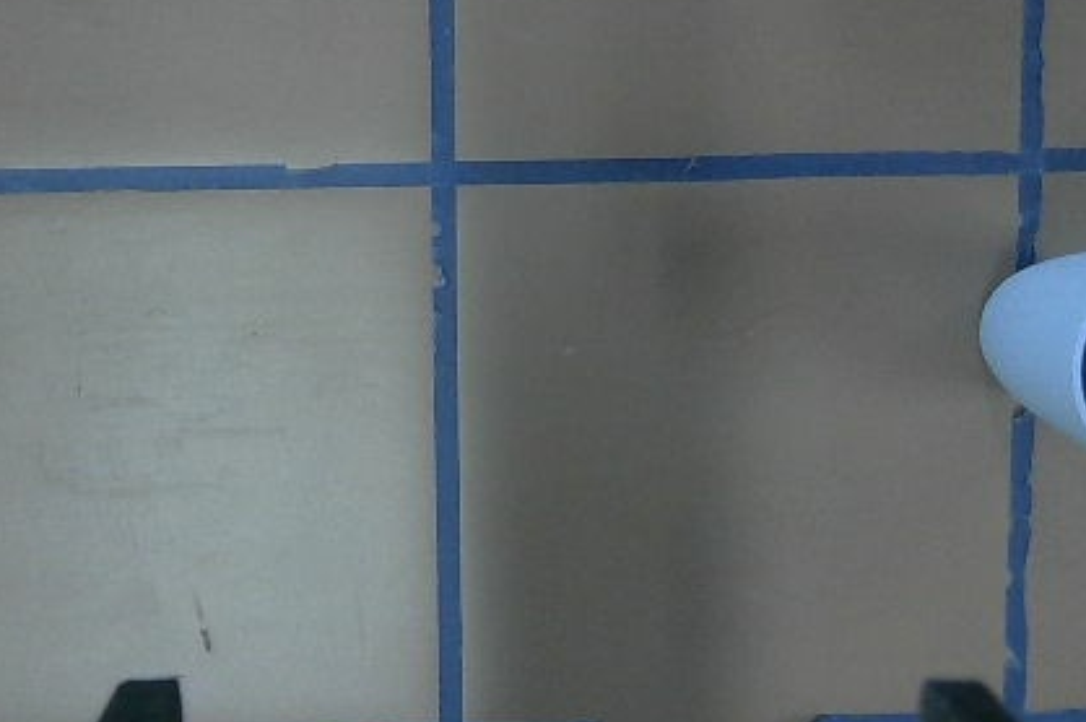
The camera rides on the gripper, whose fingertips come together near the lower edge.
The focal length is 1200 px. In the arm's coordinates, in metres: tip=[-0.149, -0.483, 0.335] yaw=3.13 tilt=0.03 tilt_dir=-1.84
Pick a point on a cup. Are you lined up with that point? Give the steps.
Cup: pixel (1056, 349)
Spot straight below the gripper: (474, 349)
Offset right in the image ≈ 0.204 m
Offset up in the image ≈ 0.008 m
Image right, in the arm's axes = (cos(yaw), sin(yaw)) = (cos(3.13), sin(3.13)) = (-1.000, 0.012)
Image up, in the arm's axes = (-sin(yaw), cos(yaw)) = (-0.012, -1.000)
Move = offset right · image right + offset up · image up = 0.204 · (-1.000, 0.012) + 0.008 · (-0.012, -1.000) = (-0.204, -0.006) m
Goal = tip + move = (-0.149, -0.483) + (-0.204, -0.006) = (-0.353, -0.489) m
Length of the move = √((-0.204)² + (-0.006)²) = 0.204 m
Lined up (within 0.02 m)? 0.204 ≥ 0.02, so no
